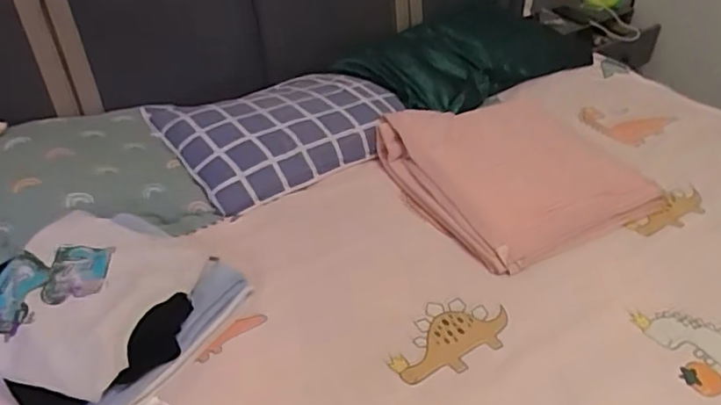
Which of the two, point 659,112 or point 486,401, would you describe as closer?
point 486,401

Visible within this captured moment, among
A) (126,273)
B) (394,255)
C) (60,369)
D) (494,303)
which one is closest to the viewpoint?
(60,369)

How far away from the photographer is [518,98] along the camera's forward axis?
1.563 metres

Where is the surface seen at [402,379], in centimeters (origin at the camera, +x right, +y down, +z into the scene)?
(6.5, 27.2, 89.1)

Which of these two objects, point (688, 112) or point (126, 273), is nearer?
point (126, 273)

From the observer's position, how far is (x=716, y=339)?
972 mm

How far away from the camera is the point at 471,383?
884 mm

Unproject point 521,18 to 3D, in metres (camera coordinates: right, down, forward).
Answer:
(0.567, -0.647, 2.040)

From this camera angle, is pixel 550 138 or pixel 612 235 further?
pixel 550 138

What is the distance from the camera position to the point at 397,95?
1451mm

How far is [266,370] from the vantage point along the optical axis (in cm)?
90.0

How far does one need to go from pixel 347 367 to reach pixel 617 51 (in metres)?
1.705

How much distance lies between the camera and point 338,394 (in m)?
0.862

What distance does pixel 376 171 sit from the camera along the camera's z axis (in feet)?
4.271

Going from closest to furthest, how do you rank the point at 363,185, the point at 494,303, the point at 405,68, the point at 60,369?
the point at 60,369, the point at 494,303, the point at 363,185, the point at 405,68

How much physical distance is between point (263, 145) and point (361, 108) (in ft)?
0.875

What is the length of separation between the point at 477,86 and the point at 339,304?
31.35 inches

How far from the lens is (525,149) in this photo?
51.73 inches

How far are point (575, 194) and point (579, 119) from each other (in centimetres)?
38.0

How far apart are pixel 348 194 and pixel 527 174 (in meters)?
0.389

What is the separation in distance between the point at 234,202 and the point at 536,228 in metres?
0.614

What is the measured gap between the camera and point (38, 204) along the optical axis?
108.4 centimetres

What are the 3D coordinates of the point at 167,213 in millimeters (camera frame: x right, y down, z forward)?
(-392, 23, 1174)
